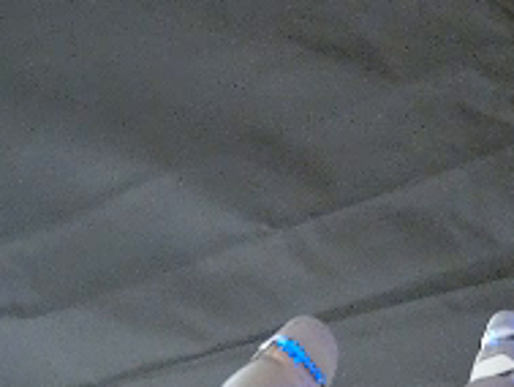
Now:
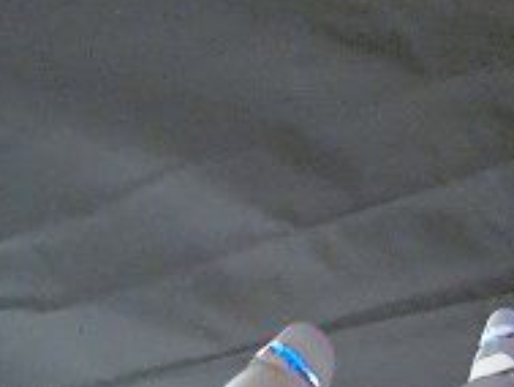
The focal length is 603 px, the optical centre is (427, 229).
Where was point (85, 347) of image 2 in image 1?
[69, 351]
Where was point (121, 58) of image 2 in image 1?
[95, 67]
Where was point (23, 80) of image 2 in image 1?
out of view
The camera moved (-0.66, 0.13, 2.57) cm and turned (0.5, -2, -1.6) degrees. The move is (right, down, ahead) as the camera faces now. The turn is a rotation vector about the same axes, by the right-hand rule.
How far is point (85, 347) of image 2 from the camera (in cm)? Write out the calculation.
Match in image 1: (69, 351)
Lens distortion: small, but non-square pixels can throw off triangulation
Depth by eye ~ 58.5 cm
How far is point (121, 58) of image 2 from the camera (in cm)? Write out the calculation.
Match in image 1: (95, 67)
Lens distortion: small, but non-square pixels can throw off triangulation
Depth by eye ~ 62.9 cm
